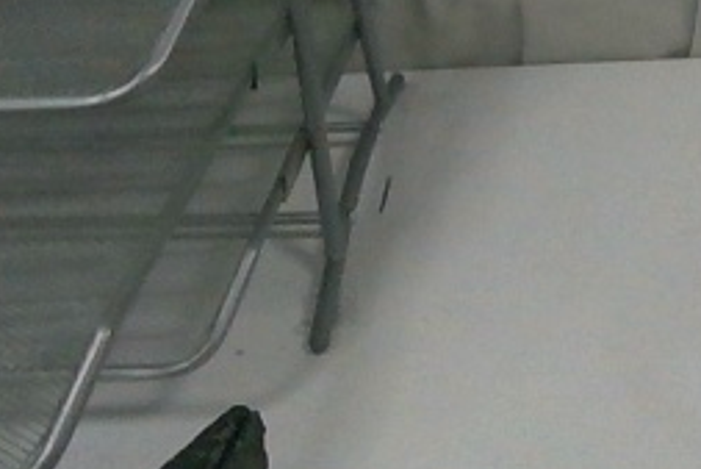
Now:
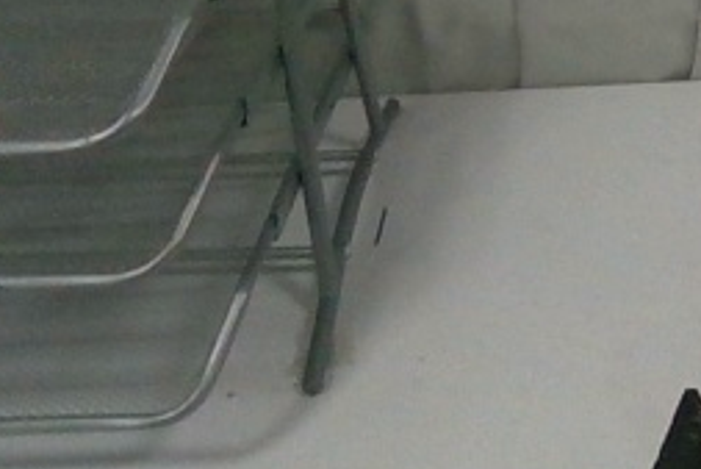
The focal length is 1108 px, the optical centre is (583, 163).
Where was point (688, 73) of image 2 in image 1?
[687, 51]
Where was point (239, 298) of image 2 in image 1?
[248, 256]
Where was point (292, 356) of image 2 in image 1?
[299, 317]
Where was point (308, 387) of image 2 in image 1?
[315, 345]
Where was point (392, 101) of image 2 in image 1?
[396, 75]
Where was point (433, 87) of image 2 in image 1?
[437, 62]
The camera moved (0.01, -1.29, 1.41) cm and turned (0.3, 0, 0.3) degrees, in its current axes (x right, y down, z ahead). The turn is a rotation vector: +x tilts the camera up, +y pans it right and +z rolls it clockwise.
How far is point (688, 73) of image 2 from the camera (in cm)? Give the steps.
In image 1: (687, 51)
Lens distortion: small
Without the rotation = (687, 51) rotated by (-0.3, 0, -0.3) degrees = (686, 56)
Shift in y = 56 - 73 = -17 px
Pixels from centre = 56 - 163 = -107 px
Depth = (focal length * move down - pixels from centre * move ahead) / shift = (1108 * (-1.29) - (-107) * 1.41) / (-17) = (-1429.32 - (-150.87)) / (-17) = -1278.45 / (-17) = 75.2 cm
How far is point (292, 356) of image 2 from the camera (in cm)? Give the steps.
In image 1: (299, 317)
Lens distortion: small
Without the rotation = (299, 317) rotated by (-0.3, 0, -0.3) degrees = (300, 324)
Shift in y = 324 - 356 = -32 px
Pixels from centre = 324 - 163 = 161 px
Depth = (focal length * move down - pixels from centre * move ahead) / shift = (1108 * (-1.29) - 161 * 1.41) / (-32) = (-1429.32 - 227.01) / (-32) = -1656.33 / (-32) = 51.8 cm
